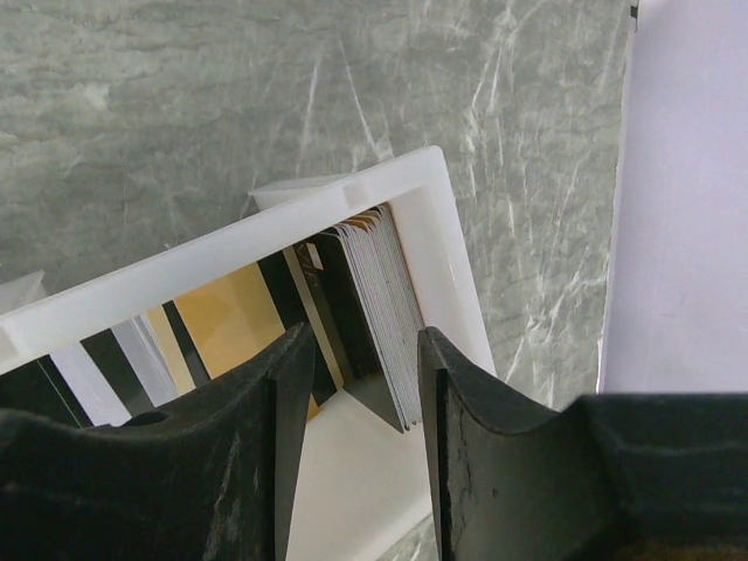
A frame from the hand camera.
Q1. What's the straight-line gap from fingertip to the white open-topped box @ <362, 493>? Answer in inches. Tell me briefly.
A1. About 2.6in straight-line.

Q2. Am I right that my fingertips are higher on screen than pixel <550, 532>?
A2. Yes.

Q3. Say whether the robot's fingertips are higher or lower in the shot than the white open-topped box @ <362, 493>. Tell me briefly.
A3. In the shot, the robot's fingertips appear higher than the white open-topped box @ <362, 493>.

